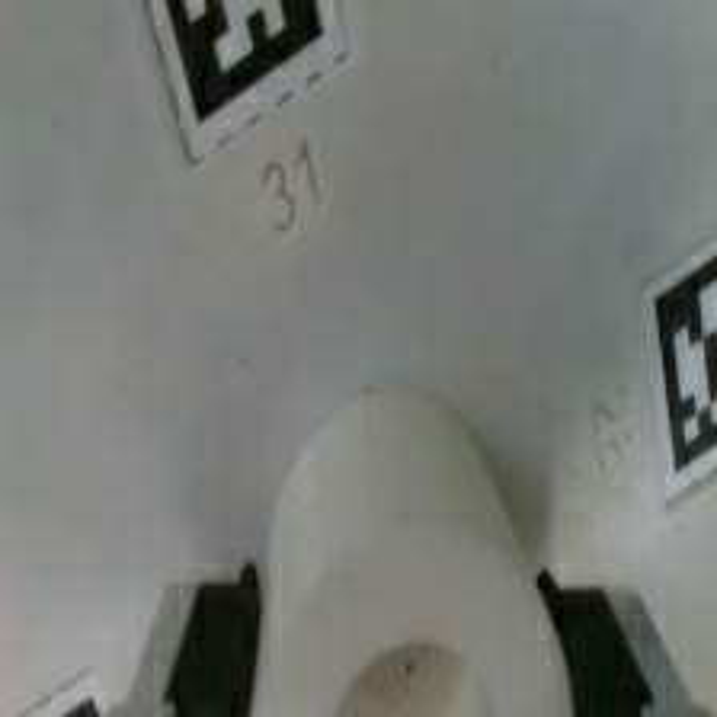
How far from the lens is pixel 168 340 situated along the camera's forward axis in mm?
81

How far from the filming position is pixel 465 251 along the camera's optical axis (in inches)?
3.28

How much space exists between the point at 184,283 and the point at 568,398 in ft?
0.22

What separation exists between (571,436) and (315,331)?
47mm

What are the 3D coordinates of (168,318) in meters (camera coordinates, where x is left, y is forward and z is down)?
(0.031, 0.080, -0.003)

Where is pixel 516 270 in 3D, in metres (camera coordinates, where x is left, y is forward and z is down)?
(-0.026, 0.085, -0.008)

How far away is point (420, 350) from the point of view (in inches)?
3.36

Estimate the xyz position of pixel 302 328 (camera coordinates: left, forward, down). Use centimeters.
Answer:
(1.0, 8.3, -0.2)

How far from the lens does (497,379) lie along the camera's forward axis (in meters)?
0.09

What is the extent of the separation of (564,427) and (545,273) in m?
0.02

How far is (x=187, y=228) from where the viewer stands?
7.8cm

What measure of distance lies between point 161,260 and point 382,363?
0.04m

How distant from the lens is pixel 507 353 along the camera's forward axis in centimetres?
8.7

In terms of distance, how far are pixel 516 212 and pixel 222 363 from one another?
5.0cm

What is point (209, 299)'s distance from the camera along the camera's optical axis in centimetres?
8.0

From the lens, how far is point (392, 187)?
81 mm

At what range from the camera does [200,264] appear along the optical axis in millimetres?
79

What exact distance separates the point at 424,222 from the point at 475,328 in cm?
1.4
